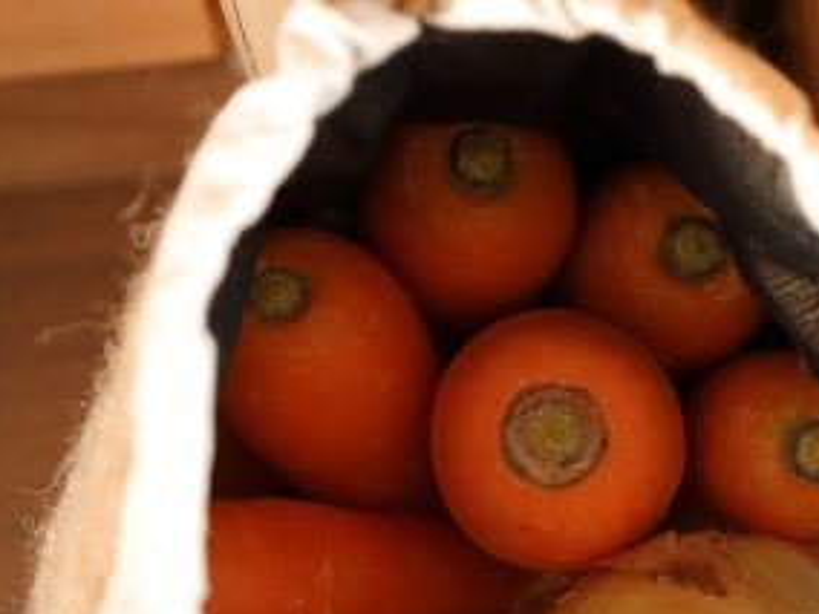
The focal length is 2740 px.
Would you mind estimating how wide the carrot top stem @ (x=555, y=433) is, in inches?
0.8 in
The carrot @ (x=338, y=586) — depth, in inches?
21.0 in
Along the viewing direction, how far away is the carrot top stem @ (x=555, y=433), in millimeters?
521 mm
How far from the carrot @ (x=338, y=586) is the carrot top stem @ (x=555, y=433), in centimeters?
5.3 cm
